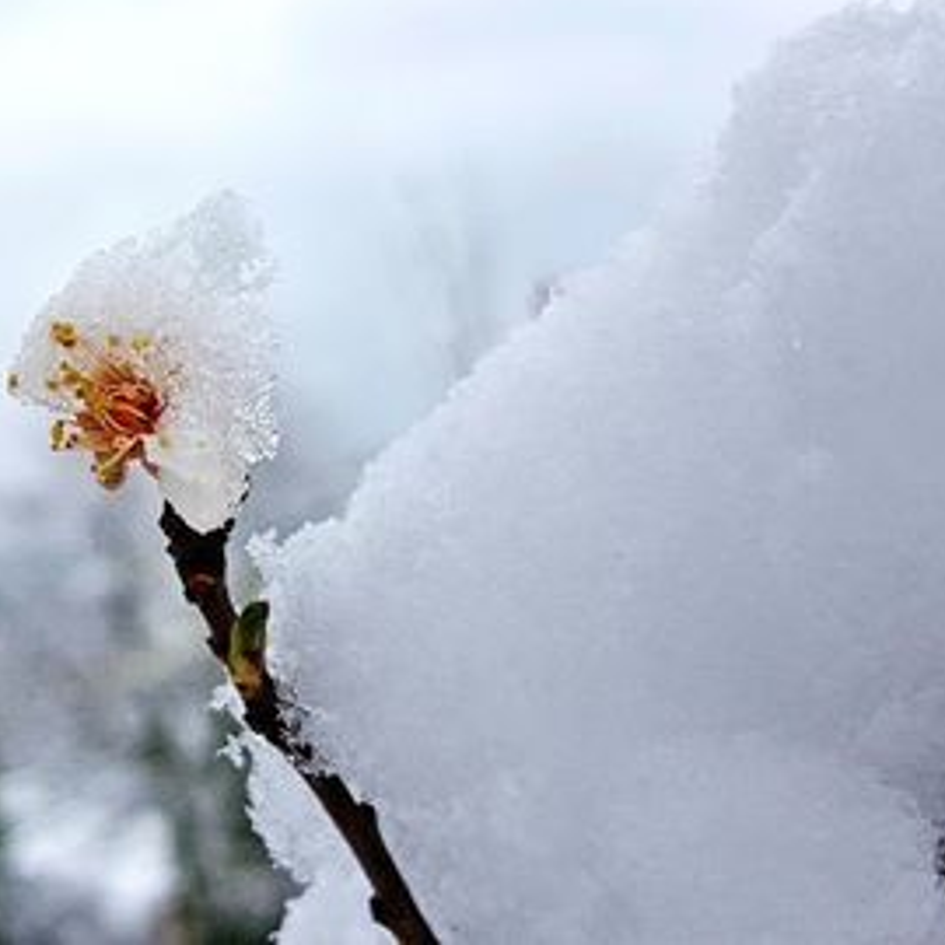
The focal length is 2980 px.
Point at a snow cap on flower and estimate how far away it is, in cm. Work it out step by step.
Pixel: (162, 358)
Edge pixels: (180, 218), (180, 516)
Size in the image = 516 - 218 = 298 px
True size ≈ 2.4 cm
Distance = focal length · true size / size in the image = 2980 · 2.4 / 298 = 24.0 cm
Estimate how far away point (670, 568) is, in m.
0.241
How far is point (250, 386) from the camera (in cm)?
23.7
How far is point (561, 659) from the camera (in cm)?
24.2
